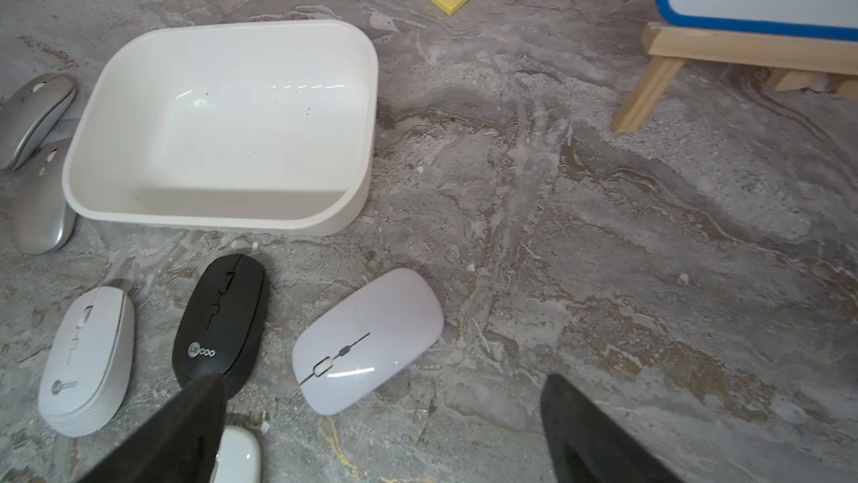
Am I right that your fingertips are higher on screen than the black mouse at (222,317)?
no
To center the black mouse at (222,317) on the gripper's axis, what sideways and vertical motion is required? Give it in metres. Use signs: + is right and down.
[-0.118, 0.101]
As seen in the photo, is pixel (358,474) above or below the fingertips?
below
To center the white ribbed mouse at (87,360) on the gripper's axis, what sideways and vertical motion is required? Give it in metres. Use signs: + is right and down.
[-0.221, 0.132]
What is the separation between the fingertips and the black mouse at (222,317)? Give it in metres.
0.200
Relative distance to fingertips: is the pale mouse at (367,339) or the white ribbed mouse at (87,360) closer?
pale mouse
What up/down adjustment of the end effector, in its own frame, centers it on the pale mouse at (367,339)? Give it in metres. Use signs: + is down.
0.103
